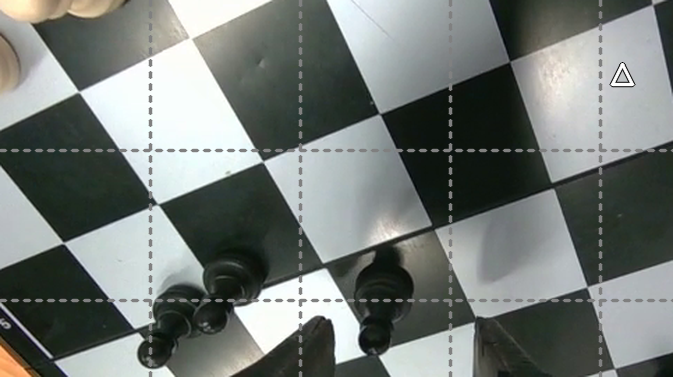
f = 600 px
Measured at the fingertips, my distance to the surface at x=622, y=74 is 8 centimeters.
